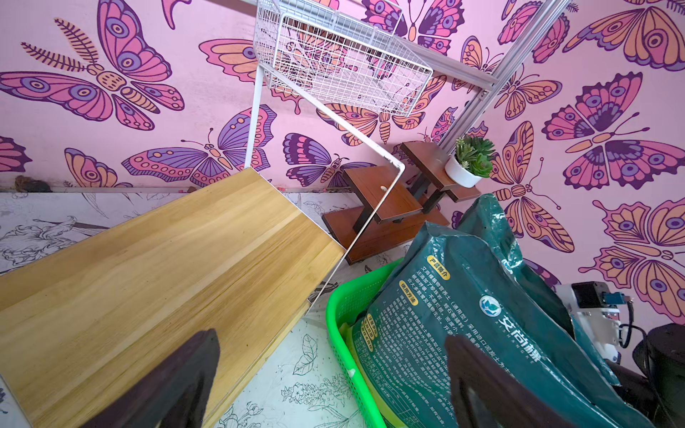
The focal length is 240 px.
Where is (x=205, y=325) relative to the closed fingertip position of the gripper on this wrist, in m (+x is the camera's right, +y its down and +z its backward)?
(-0.119, 0.051, -0.131)

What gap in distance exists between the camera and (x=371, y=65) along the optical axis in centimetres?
53.6

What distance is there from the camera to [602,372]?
212mm

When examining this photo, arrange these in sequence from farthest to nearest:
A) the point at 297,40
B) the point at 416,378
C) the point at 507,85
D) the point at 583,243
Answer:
the point at 507,85, the point at 583,243, the point at 297,40, the point at 416,378

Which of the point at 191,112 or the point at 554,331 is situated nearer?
the point at 554,331

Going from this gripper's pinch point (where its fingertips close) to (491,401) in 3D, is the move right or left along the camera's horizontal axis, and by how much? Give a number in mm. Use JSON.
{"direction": "right", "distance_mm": 48}

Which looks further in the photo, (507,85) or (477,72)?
(507,85)

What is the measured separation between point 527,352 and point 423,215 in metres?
0.634

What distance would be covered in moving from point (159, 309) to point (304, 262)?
6.02 inches

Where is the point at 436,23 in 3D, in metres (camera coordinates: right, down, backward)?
(0.232, -0.385, -0.527)

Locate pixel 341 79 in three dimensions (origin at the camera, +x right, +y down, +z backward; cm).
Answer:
(2.1, -27.3, -53.4)

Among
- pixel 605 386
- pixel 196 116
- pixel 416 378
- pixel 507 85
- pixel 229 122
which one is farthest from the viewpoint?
pixel 507 85

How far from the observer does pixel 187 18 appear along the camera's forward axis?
0.370 m

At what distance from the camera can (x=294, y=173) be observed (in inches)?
26.56

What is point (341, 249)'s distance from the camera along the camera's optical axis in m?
0.339

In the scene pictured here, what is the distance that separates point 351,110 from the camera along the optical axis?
23.83 inches

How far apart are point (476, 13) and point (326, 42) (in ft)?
1.207

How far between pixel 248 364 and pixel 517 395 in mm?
216

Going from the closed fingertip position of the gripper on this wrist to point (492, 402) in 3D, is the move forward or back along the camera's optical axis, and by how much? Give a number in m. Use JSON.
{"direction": "back", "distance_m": 0.024}

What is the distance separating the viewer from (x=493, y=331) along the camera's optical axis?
237 mm

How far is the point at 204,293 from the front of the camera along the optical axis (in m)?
0.243

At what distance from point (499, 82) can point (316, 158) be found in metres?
0.552

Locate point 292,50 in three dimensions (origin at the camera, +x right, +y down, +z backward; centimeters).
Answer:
(-7.3, -28.0, -45.0)

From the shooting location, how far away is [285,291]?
0.275 metres

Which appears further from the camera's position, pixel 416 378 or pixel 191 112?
pixel 191 112

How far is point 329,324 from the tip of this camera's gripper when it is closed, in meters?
0.310

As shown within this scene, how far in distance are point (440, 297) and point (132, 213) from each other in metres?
0.568
